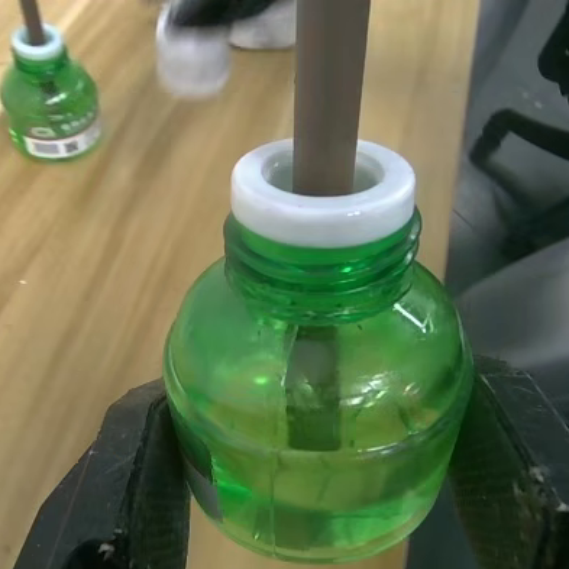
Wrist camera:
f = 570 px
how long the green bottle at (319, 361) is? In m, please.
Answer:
0.061 meters
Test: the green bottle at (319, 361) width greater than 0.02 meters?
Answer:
yep
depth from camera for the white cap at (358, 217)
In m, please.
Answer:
0.063 meters
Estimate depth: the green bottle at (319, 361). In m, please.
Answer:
0.071 meters
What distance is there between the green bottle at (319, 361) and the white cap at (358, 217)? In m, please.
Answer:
0.018 meters
